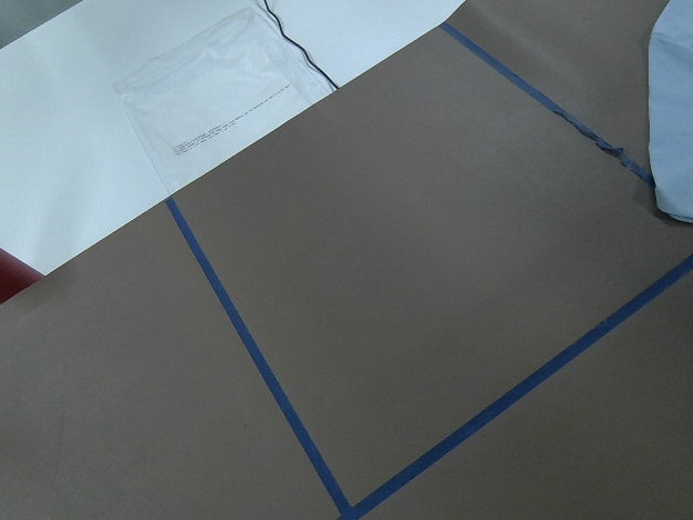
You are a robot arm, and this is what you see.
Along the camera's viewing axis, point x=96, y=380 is 51.1 centimetres out.
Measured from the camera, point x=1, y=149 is 87.4 centimetres away.
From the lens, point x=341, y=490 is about 42.1 centimetres away.
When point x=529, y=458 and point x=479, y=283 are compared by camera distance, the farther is point x=479, y=283.
